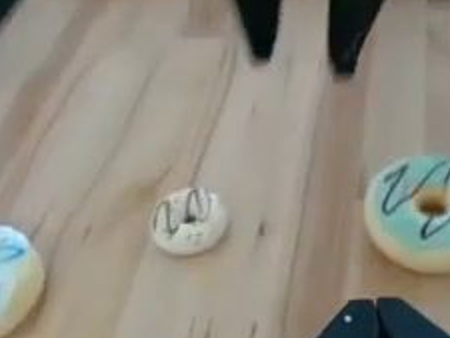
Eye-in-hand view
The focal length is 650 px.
The tiny pale donut is approximately 0.05 meters in width.
The range from the camera to the tiny pale donut is 0.41 meters.
